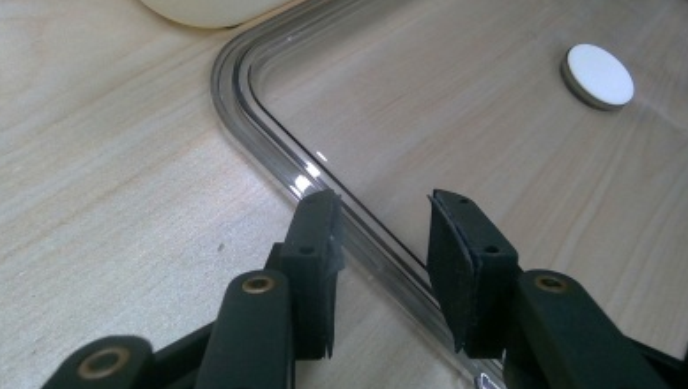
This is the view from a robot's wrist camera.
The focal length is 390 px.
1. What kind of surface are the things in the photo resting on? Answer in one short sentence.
They are resting on a light wood-grain surface.
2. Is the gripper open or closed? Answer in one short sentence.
The gripper is open, with a gap between its two black fingers.
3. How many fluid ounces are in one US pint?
16 fluid ounces
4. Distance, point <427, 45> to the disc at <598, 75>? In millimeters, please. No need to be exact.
85 millimeters
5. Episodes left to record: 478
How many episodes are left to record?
478 episodes
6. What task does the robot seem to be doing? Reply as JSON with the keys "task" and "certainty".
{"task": "reaching toward the rim of a clear plastic container or lid, perhaps to grasp it", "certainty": "low"}
